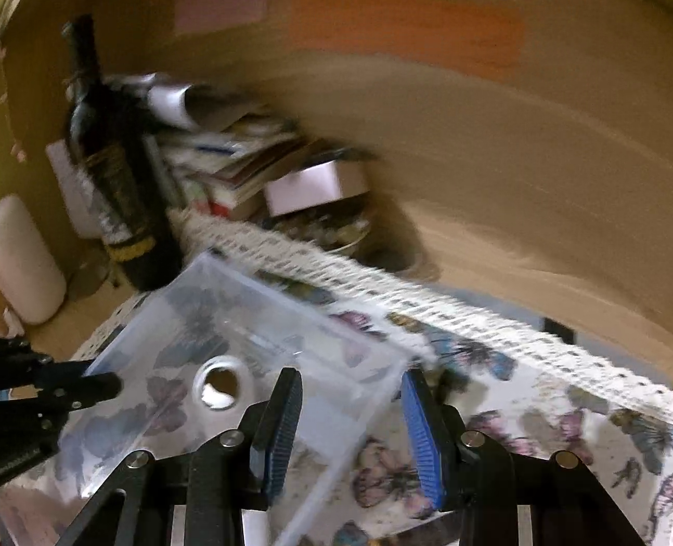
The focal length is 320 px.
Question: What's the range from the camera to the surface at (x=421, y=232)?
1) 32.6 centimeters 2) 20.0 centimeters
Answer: 1) 32.6 centimeters

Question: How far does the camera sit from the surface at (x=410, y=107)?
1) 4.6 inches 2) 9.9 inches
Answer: 2) 9.9 inches

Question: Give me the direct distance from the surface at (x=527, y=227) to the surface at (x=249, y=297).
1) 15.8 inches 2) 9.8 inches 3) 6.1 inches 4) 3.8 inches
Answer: 2) 9.8 inches

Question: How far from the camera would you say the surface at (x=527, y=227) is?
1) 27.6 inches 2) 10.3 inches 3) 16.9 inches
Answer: 2) 10.3 inches

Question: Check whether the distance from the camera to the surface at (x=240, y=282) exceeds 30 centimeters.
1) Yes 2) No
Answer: 2) No

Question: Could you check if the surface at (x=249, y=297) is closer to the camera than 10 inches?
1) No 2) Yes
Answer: 2) Yes

